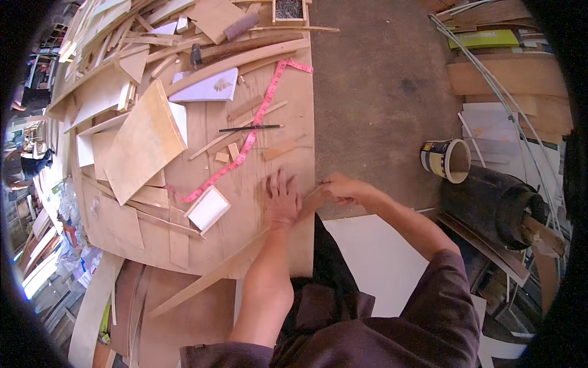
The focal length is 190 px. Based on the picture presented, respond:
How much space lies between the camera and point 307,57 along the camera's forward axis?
0.430m

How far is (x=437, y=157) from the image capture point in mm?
970

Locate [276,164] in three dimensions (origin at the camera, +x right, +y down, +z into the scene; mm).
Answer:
(-40, -32, 482)

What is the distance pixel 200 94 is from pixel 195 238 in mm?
417

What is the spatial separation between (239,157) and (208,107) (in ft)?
0.540

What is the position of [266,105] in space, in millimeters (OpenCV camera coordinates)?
(-64, -182, 452)

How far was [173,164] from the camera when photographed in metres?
0.461

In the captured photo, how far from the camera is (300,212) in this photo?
0.488m

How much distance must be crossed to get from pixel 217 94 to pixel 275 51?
0.180 m

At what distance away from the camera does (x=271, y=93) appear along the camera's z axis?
44.3cm

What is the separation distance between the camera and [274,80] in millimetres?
439

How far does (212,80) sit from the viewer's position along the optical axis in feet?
1.304

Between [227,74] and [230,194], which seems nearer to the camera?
[227,74]

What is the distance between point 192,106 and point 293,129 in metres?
0.284

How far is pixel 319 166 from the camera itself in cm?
120.7

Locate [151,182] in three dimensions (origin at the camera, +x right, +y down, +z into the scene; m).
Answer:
(-0.406, 0.015, 0.432)

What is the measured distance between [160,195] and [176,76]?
0.351 metres

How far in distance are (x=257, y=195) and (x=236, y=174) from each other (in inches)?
3.02

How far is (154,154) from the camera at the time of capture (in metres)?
0.320
